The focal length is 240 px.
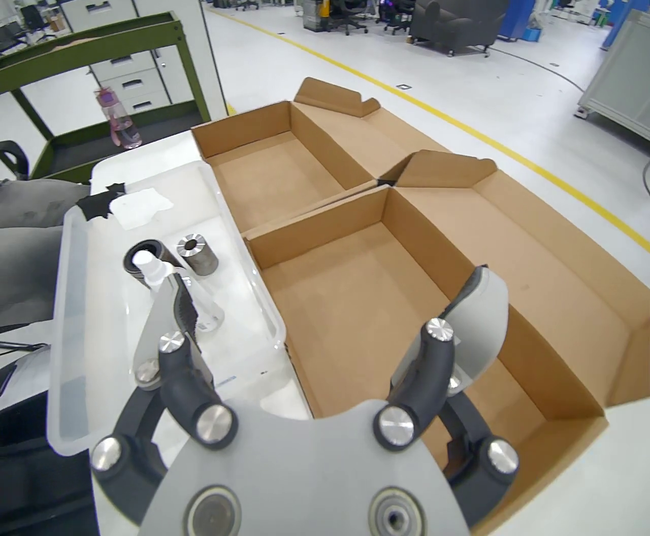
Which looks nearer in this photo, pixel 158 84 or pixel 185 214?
pixel 185 214

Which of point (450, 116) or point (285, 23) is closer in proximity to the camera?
point (450, 116)

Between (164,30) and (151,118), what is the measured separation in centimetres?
49.2

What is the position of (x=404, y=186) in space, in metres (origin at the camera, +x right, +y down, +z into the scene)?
(0.126, -0.104, 0.347)

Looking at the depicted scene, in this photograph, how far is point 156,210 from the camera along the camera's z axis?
0.363 meters

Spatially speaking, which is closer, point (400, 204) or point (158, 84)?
point (400, 204)

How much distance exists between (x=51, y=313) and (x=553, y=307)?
34.16 inches

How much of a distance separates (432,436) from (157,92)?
2200 millimetres

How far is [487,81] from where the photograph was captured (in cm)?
232.8

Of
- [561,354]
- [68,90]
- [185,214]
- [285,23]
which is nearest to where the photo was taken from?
[561,354]

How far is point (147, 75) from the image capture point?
1.466 m

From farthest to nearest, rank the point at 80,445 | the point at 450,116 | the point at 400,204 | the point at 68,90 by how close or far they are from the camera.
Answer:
the point at 68,90, the point at 450,116, the point at 400,204, the point at 80,445

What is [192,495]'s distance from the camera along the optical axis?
0.045 m

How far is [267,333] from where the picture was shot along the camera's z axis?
30.3cm

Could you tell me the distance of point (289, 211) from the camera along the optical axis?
41.4cm

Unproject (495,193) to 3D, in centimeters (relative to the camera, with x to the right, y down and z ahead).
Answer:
(31.9, -11.7, 41.6)

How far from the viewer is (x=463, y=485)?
58mm

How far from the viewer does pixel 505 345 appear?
0.255 metres

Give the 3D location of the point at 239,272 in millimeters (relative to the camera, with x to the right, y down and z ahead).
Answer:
(-115, 21, 355)

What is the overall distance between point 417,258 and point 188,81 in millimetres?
876

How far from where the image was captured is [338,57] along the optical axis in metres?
2.755

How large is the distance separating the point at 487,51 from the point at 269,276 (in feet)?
15.079

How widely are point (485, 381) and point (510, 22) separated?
17.694ft
